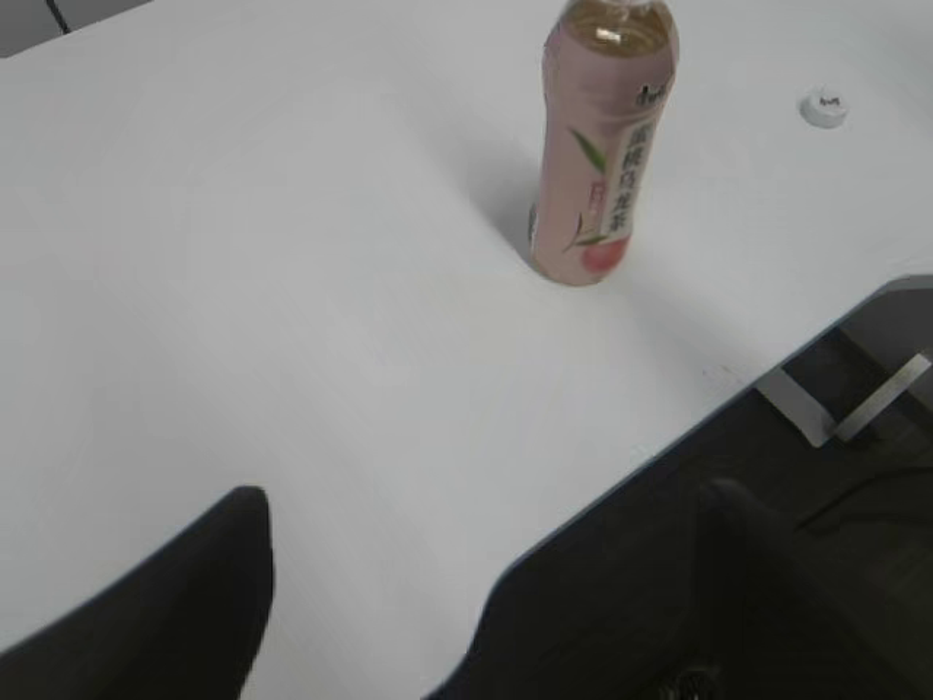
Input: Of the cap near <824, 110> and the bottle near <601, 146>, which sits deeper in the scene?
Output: the cap
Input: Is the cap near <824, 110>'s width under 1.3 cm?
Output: nope
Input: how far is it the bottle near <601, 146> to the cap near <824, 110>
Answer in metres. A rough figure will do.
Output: around 0.24 m
